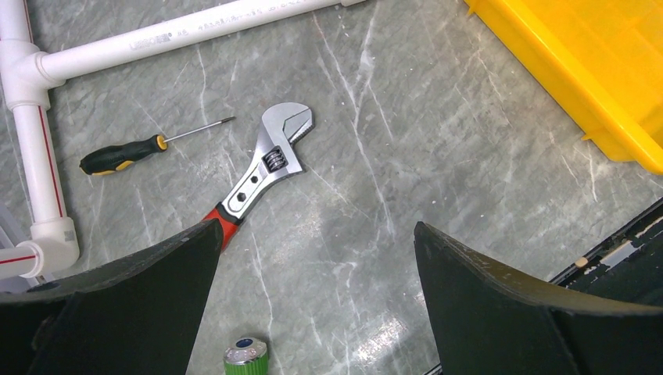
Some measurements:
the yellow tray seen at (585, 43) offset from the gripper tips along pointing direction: 8.3 in
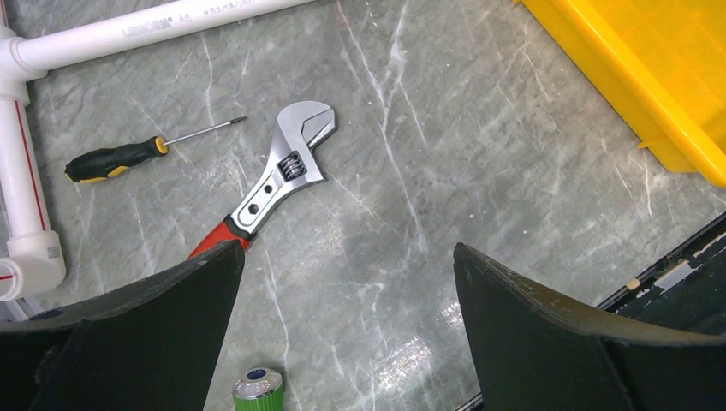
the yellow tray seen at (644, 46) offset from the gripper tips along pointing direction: 8.0 in
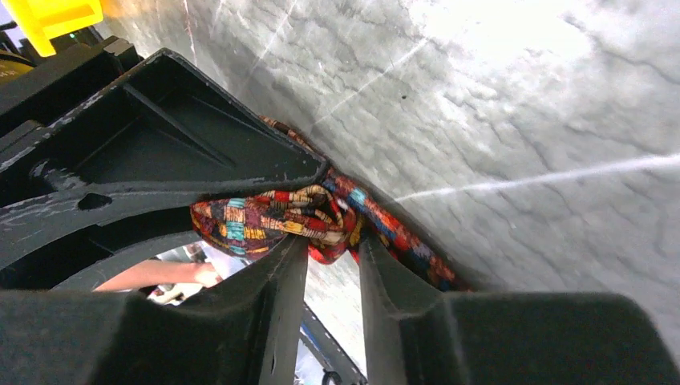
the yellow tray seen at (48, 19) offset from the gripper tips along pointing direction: 8.2 in
